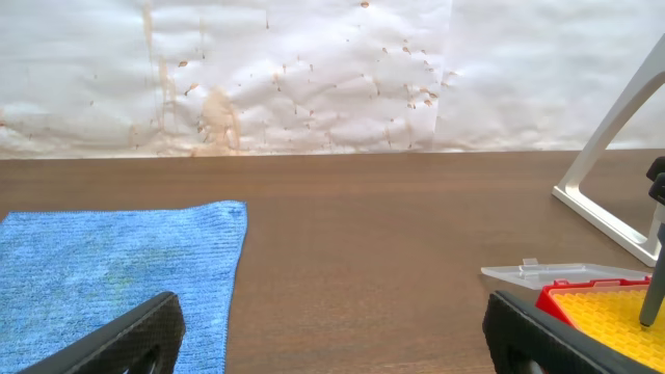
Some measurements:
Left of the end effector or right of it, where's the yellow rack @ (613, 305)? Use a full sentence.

For alignment with the yellow rack @ (613, 305), the direction of travel is right.

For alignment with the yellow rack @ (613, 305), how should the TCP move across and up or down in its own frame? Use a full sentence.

The in-plane displacement from the gripper axis to the yellow rack @ (613, 305) amounts to 206mm to the right and 115mm down.

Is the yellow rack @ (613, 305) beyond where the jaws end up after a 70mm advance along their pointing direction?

Yes

